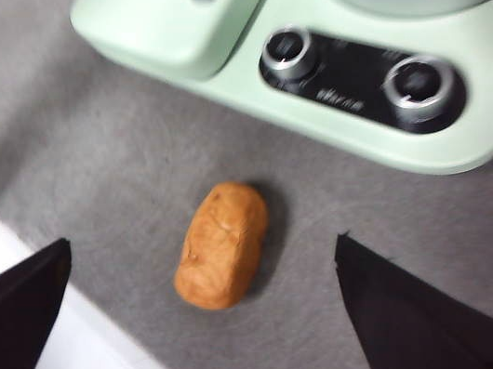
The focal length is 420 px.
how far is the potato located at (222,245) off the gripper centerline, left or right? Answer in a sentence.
Taken left-right from the claw, the potato located at (222,245) is located 13 millimetres to the right.

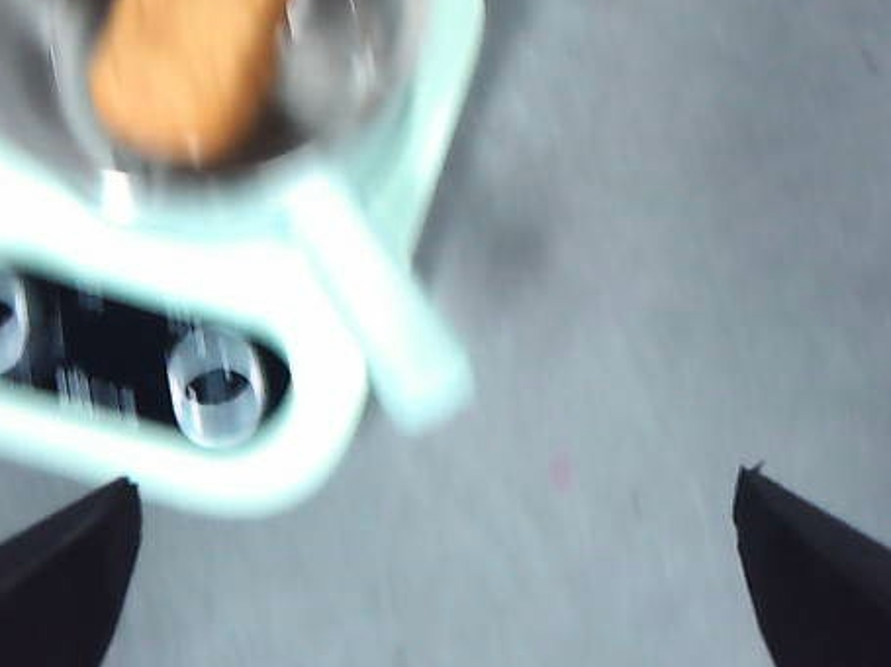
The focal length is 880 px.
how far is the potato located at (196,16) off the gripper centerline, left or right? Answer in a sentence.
Taken left-right from the claw, the potato located at (196,16) is located 73 millimetres to the left.

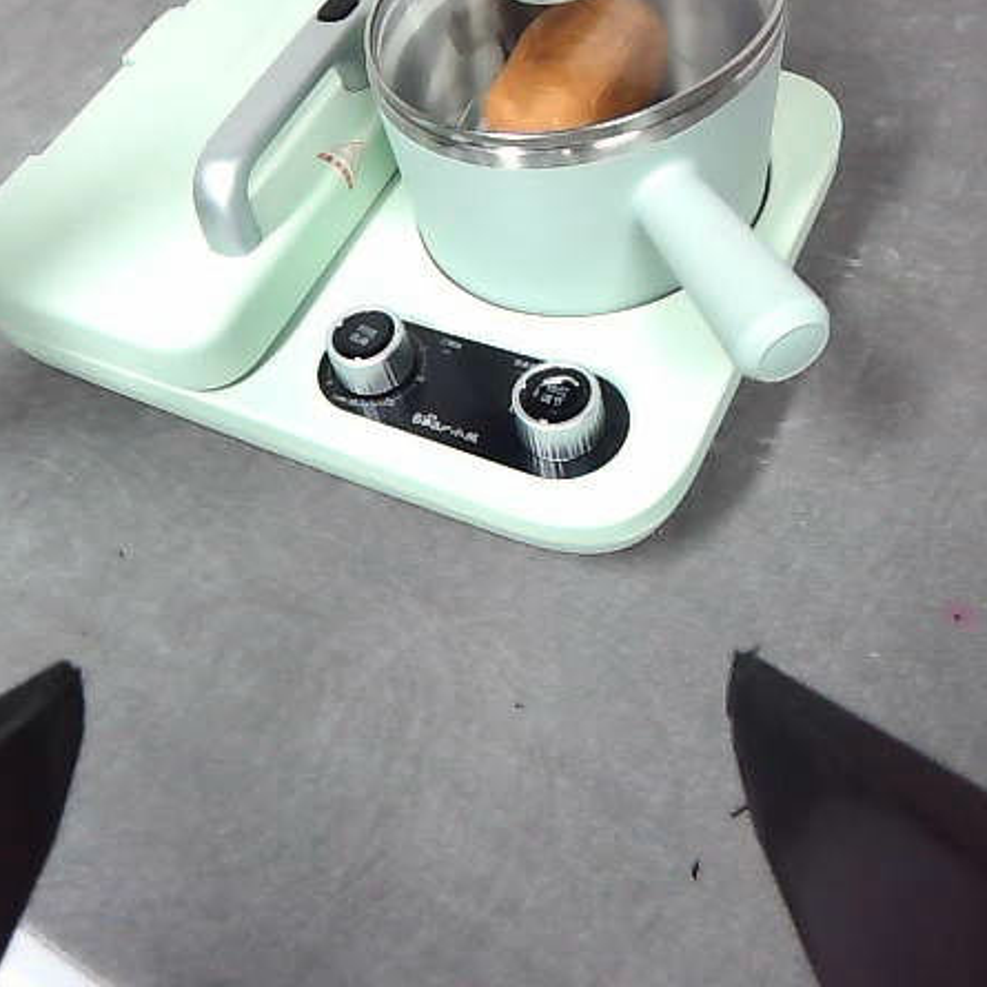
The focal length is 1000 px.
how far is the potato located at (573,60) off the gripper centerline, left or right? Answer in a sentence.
Taken left-right from the claw, the potato located at (573,60) is located 63 millimetres to the right.

